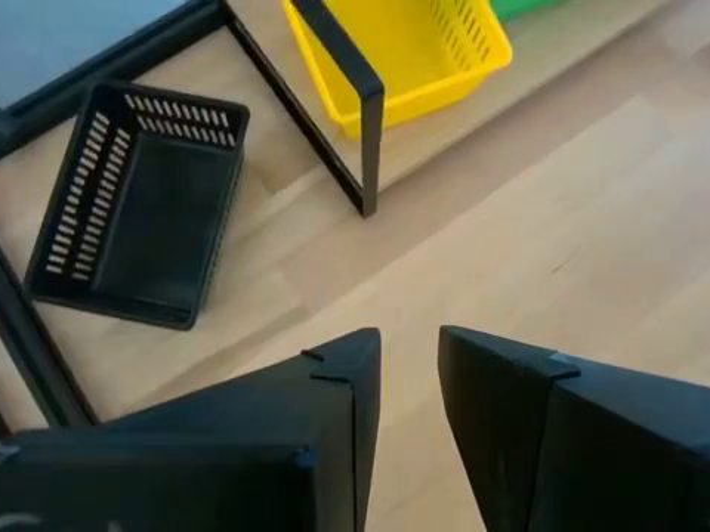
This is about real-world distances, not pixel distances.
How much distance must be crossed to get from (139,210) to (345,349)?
1.033 feet

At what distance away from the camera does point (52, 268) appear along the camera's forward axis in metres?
0.302

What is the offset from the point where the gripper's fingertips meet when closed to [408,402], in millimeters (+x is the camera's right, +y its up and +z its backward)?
(27, -77, -230)

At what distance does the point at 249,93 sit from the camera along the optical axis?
0.380 meters

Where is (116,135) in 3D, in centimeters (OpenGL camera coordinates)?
(-16.8, 9.2, -33.7)

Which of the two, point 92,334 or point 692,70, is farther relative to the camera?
point 692,70

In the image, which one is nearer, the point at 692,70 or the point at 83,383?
the point at 83,383

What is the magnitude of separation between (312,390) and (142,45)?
400 millimetres

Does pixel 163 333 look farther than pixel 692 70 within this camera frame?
No

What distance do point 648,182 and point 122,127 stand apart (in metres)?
0.402

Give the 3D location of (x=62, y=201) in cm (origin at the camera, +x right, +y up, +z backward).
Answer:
(-18.4, 4.0, -30.1)

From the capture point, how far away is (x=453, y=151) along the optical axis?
14.77 inches

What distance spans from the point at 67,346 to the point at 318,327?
179mm

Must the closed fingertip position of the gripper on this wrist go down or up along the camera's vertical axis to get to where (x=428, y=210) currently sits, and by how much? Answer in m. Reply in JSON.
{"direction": "up", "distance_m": 0.062}

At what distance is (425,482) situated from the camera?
0.330m

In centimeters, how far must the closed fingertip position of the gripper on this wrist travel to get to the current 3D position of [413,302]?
24.5

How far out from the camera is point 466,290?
1.164ft

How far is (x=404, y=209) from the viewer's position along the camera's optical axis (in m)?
0.365

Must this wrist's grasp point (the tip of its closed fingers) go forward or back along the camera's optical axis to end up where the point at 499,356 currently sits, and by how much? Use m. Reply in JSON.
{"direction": "back", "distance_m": 0.033}

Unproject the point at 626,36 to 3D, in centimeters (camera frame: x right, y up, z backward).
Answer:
(23.0, 19.5, -40.1)

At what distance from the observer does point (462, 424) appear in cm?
8.5

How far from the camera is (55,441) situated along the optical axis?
0.122 ft

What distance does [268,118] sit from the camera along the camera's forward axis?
376 mm

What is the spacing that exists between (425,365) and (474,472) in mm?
273

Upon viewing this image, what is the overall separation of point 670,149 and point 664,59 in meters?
0.082
